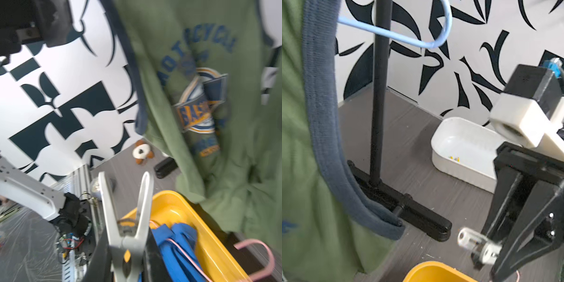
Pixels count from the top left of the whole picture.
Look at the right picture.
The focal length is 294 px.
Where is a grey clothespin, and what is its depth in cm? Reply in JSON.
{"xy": [476, 244], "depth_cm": 23.1}
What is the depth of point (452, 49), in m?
0.83
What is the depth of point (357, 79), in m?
0.91
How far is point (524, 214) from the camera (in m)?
0.23
